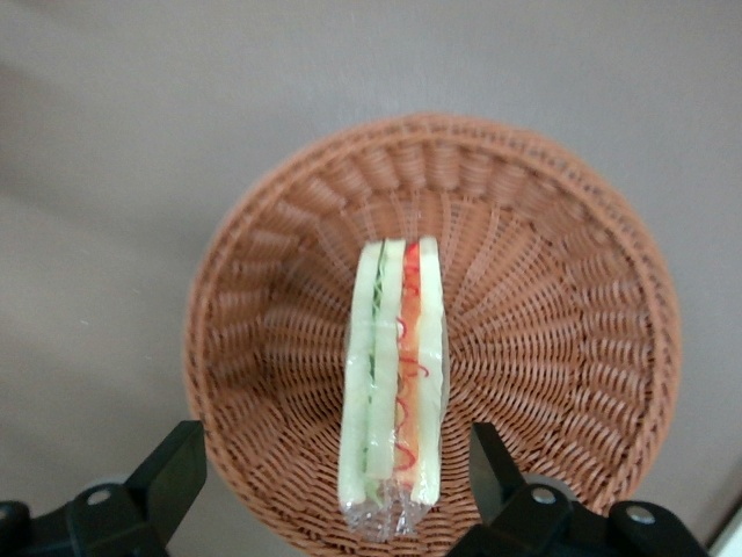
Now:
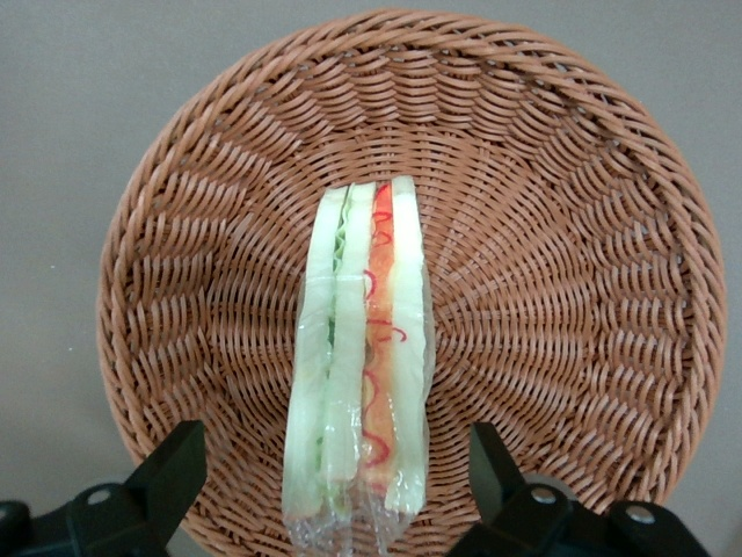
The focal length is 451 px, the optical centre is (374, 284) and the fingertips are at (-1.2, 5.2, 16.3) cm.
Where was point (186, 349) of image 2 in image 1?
[245, 364]
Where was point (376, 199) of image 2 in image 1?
[406, 254]
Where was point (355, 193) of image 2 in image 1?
[389, 248]
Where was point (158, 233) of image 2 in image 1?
[233, 276]
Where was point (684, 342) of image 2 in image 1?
[647, 379]
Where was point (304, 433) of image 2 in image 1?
[354, 444]
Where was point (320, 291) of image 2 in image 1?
[363, 334]
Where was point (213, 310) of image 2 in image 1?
[268, 333]
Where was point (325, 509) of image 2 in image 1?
[369, 499]
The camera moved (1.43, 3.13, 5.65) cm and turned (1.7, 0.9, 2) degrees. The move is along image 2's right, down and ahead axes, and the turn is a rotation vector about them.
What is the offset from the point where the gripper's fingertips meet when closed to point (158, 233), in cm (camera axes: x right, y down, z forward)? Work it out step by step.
Same point in image 1: (233, 276)
Lens distortion: small
With the camera's turn undone = (233, 276) rotated by (-1.7, -0.9, -2) degrees = (225, 294)
Shift in x = 225 - 158 = 67 px
Pixels from centre = 225 - 374 = -149 px
Depth = (focal length × move right - pixels from centre × move ahead) / shift = (451 × 1.43 - (-149) × 5.65) / 67 = (644.93 - (-841.85)) / 67 = 1486.78 / 67 = 22.2 cm
Right of the camera = (x - centre x) × depth / focal length = (158 - 374) × 22.2 / 451 = -10.6 cm
Down from the camera = (y - centre y) × depth / focal length = (233 - 284) × 22.2 / 451 = -2.5 cm
Offset = (right, down, depth) - fingertips = (-10.6, -2.5, 22.2) - (-1.2, 5.2, 16.3) = (-9.4, -7.7, 5.9) cm
Between the fingers? no
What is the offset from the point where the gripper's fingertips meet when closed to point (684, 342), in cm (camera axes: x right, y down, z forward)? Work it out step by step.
Same point in image 1: (647, 379)
Lens distortion: small
With the camera's turn undone = (647, 379) rotated by (-1.7, -0.9, -2) degrees = (642, 383)
Shift in x = 642 - 684 = -42 px
Pixels from centre = 642 - 374 = 268 px
Depth = (focal length × move right - pixels from centre × move ahead) / shift = (451 × 1.43 - 268 × 5.65) / (-42) = (644.93 - 1514.2) / (-42) = -869.27 / (-42) = 20.7 cm
Right of the camera = (x - centre x) × depth / focal length = (684 - 374) × 20.7 / 451 = 14.2 cm
Down from the camera = (y - centre y) × depth / focal length = (342 - 284) × 20.7 / 451 = 2.7 cm
Offset = (right, down, depth) - fingertips = (14.2, 2.7, 20.7) - (-1.2, 5.2, 16.3) = (15.4, -2.5, 4.4) cm
Between the fingers? no
